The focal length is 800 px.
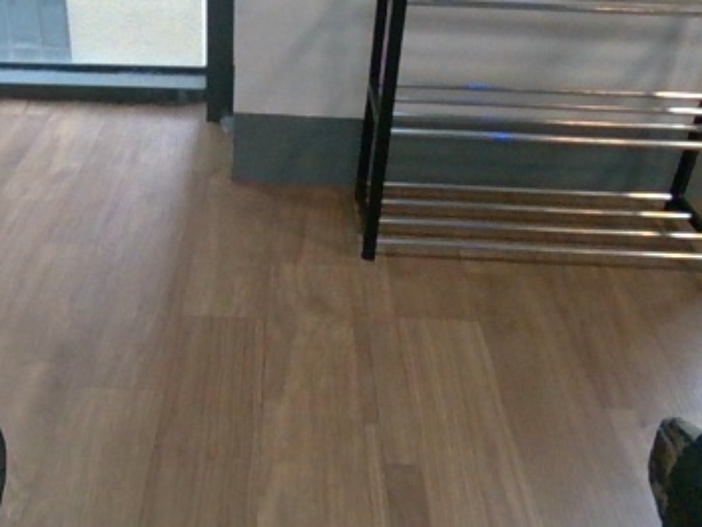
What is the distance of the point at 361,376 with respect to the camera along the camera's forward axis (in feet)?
2.876

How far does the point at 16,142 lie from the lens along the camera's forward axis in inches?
52.40

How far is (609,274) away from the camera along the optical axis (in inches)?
43.25

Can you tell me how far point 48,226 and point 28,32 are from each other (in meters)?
0.657

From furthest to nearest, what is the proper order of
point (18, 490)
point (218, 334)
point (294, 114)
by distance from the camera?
point (294, 114) → point (218, 334) → point (18, 490)

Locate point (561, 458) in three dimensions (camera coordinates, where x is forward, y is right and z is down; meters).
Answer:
(0.800, 0.201, 0.189)

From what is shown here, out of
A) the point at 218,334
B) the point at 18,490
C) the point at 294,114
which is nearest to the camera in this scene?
the point at 18,490

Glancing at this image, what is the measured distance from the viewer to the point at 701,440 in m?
0.097

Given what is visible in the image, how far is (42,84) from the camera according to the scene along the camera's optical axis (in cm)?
151.2

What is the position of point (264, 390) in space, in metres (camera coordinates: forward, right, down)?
(0.843, -0.093, 0.135)

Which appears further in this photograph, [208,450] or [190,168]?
[190,168]

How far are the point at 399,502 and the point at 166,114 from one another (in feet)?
3.201

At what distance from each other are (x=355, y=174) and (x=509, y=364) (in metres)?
0.456

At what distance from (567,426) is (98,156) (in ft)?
2.839

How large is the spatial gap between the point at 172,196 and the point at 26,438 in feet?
1.727

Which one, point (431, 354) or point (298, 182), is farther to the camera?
point (298, 182)

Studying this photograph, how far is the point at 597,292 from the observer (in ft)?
3.470

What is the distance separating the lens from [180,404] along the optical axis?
81.1 centimetres

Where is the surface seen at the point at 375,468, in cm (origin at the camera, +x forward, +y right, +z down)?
(76.6, 2.2, 19.5)

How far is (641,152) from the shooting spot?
1.280 metres

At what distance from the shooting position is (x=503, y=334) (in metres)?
0.964

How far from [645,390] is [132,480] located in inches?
21.62
